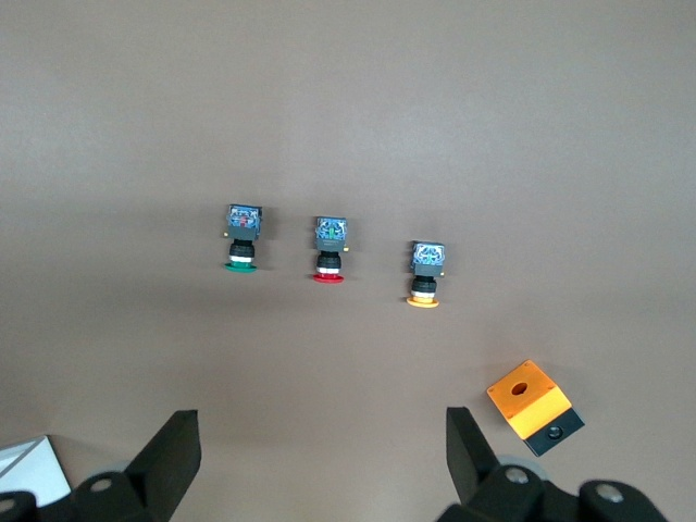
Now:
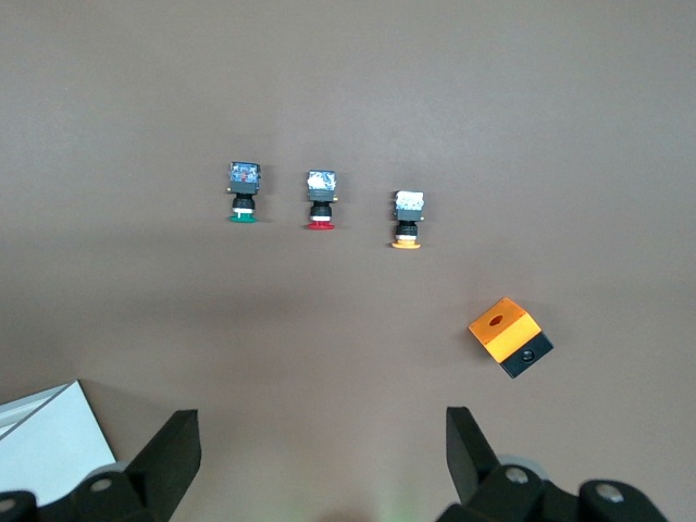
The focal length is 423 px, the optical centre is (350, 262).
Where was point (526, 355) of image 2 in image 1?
[554, 431]
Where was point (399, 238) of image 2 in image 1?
[415, 295]
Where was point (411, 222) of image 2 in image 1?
[430, 278]
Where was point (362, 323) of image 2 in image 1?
[369, 383]
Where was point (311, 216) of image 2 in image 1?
[318, 267]
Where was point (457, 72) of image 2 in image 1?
[487, 112]
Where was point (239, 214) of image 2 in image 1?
[237, 263]
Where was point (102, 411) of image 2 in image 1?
[75, 470]
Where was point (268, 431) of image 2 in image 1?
[259, 496]
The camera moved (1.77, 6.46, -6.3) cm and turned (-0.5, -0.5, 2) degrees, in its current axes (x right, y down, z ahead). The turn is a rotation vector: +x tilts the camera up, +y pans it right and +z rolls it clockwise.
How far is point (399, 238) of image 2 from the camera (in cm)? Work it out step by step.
Same point in image 1: (415, 295)
Lens distortion: small
With the camera's turn undone = (415, 295) rotated by (0.5, 0.5, -2) degrees = (420, 289)
Parallax in y = 289 − 238 = 51 px
Pixels from centre = 289 − 262 = 27 px
Depth = (focal length × move down − pixels from centre × move ahead) / parallax = (423 × 6.46 − 27 × (-6.3)) / 51 = (2732.58 − (-170.1)) / 51 = 2902.68 / 51 = 56.9 cm
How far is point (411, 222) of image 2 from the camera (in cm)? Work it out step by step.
Same point in image 1: (430, 278)
Lens distortion: small
With the camera's turn undone = (430, 278) rotated by (0.5, 0.5, -2) degrees = (434, 271)
Parallax in y = 271 − 222 = 49 px
Pixels from centre = 271 − 262 = 9 px
Depth = (focal length × move down − pixels from centre × move ahead) / parallax = (423 × 6.46 − 9 × (-6.3)) / 49 = (2732.58 − (-56.7)) / 49 = 2789.28 / 49 = 56.9 cm
